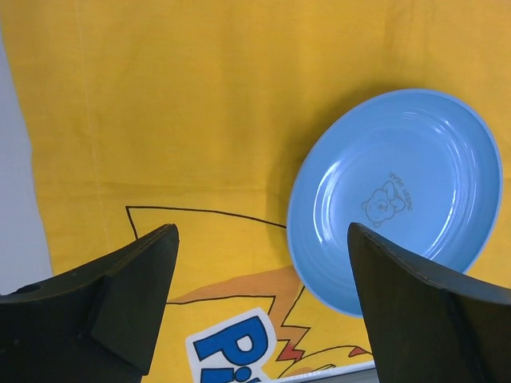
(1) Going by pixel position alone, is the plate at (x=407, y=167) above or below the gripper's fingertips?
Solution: Above
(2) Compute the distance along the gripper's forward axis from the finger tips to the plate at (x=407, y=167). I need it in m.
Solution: Approx. 0.112 meters
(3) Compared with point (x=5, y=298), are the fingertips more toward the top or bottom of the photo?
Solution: Top
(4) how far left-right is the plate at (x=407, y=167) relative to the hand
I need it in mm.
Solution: Right by 128 millimeters
